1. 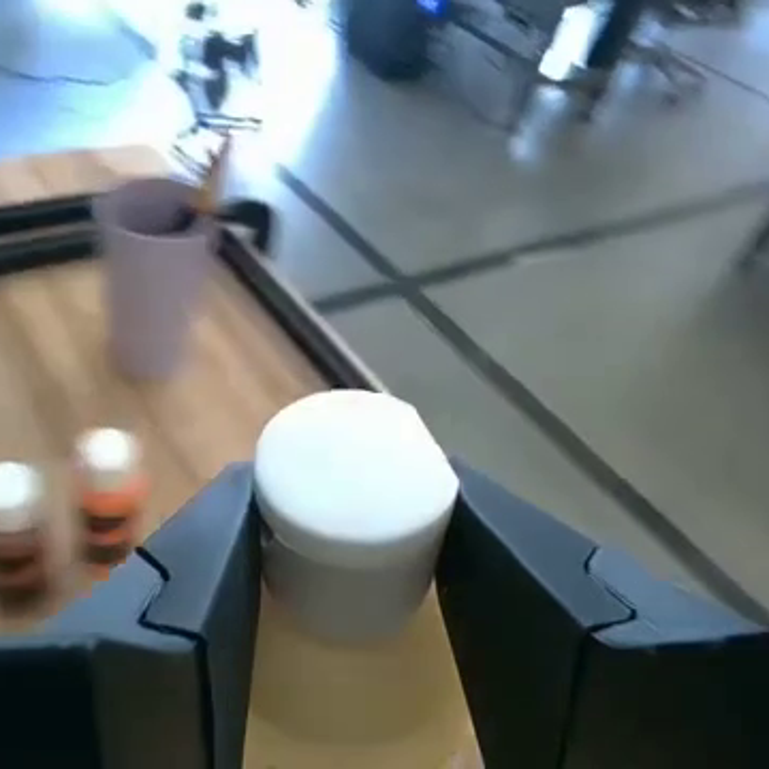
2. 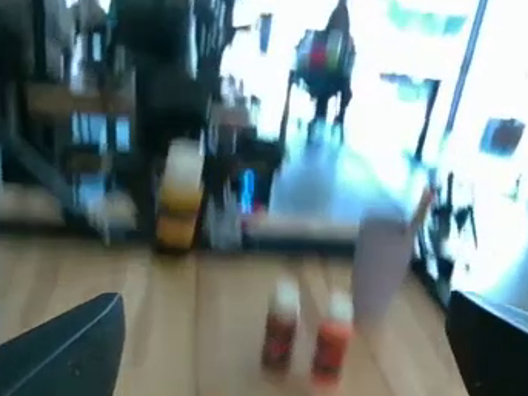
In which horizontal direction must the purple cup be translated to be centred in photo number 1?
right
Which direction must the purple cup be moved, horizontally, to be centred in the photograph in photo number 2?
left
